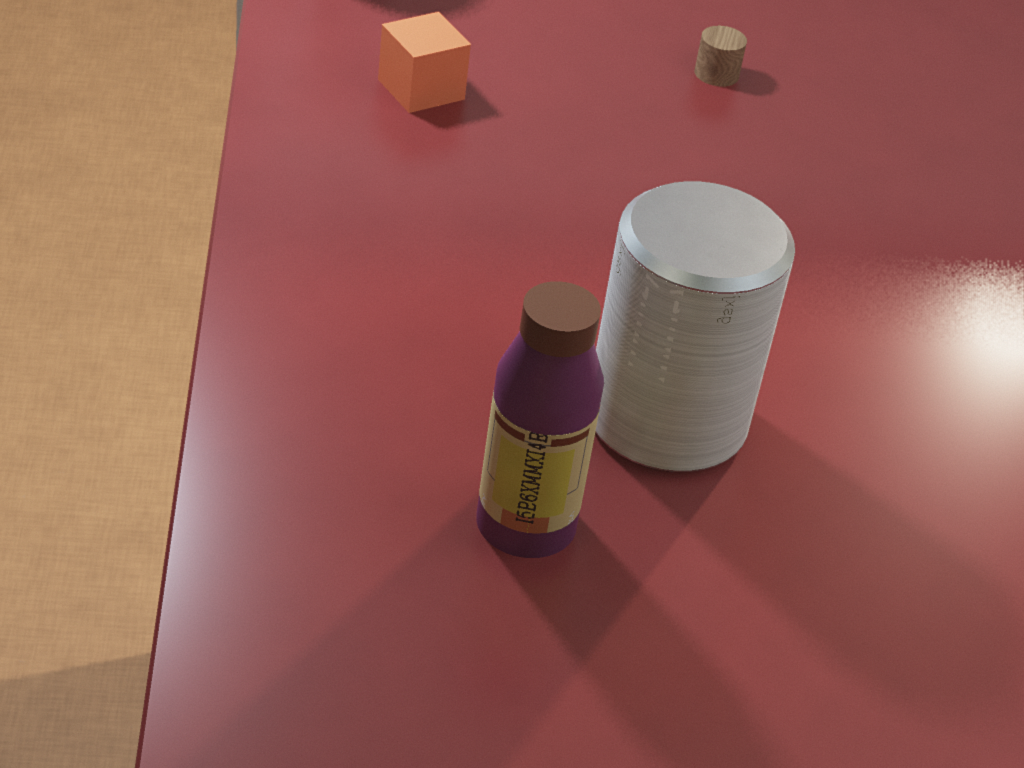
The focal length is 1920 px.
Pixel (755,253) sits 78.8 cm from the camera.
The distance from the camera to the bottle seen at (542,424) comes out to 74.7 cm.
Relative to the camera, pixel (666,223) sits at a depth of 79.7 cm.
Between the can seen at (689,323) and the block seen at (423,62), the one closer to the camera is the can.
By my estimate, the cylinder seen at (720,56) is 107.4 cm from the camera.
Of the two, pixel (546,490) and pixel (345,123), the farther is pixel (345,123).
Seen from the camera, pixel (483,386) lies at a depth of 87.4 cm.
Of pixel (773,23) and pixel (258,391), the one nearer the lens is pixel (258,391).
